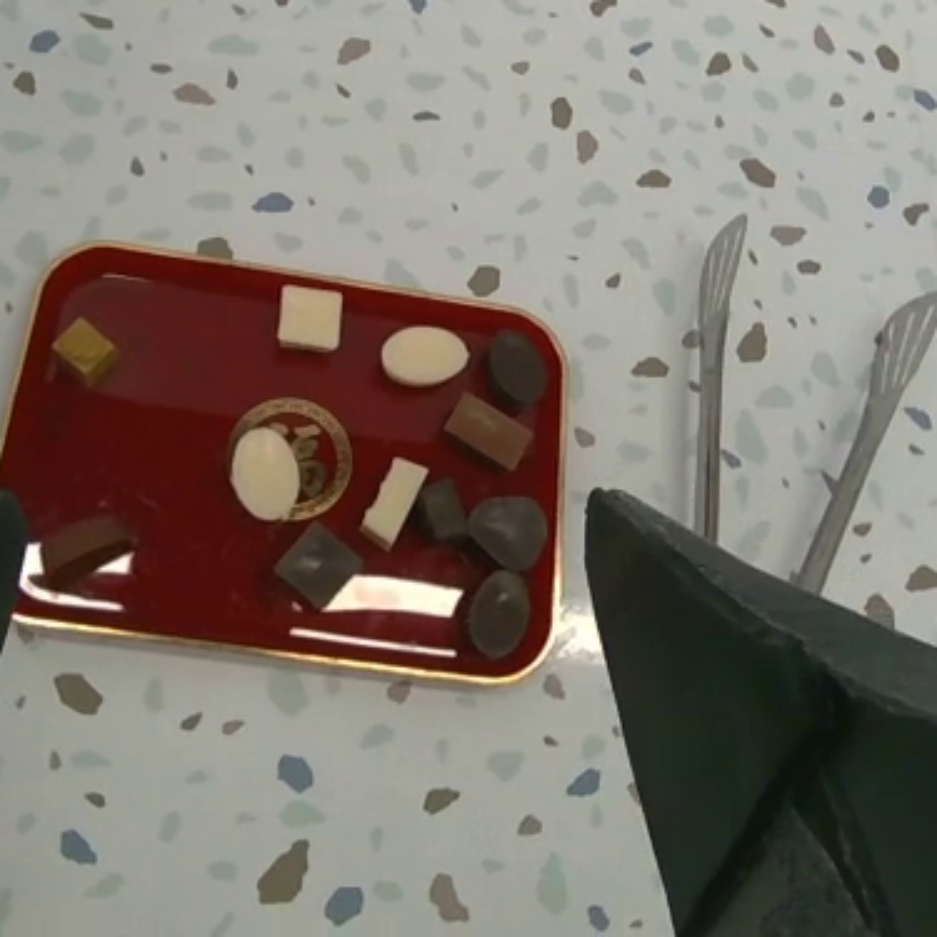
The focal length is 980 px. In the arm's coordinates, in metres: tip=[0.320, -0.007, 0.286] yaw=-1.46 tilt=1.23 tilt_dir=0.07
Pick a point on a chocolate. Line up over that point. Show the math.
Chocolate: at (505, 523)
Going straight down, the gripper lands at: (245, 654)
Offset right in the image ≈ 0.107 m
Offset up in the image ≈ 0.054 m
Image right, in the arm's axes = (cos(yaw), sin(yaw)) = (cos(-1.46), sin(-1.46)) = (0.111, -0.994)
Image up, in the arm's axes = (-sin(yaw), cos(yaw)) = (0.994, 0.111)
Move = offset right · image right + offset up · image up = 0.107 · (0.111, -0.994) + 0.054 · (0.994, 0.111) = (0.066, -0.100) m
Goal = tip + move = (0.320, -0.007) + (0.066, -0.100) = (0.386, -0.107) m
Distance to move = √(0.066² + (-0.100)²) = 0.120 m
Lined up to begin with (within 0.02 m)? 0.120 ≥ 0.02, so no
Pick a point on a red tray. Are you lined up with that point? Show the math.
Red tray: at (133, 448)
Going straight down, the gripper lands at: (245, 654)
Offset right in the image ≈ -0.052 m
Offset up in the image ≈ 0.085 m
Image right, in the arm's axes = (cos(yaw), sin(yaw)) = (cos(-1.46), sin(-1.46)) = (0.111, -0.994)
Image up, in the arm's axes = (-sin(yaw), cos(yaw)) = (0.994, 0.111)
Move = offset right · image right + offset up · image up = -0.052 · (0.111, -0.994) + 0.085 · (0.994, 0.111) = (0.079, 0.061) m
Goal = tip + move = (0.320, -0.007) + (0.079, 0.061) = (0.399, 0.054) m
Distance to move = √(0.079² + 0.061²) = 0.100 m
Lined up (within 0.02 m)? 0.100 ≥ 0.02, so no
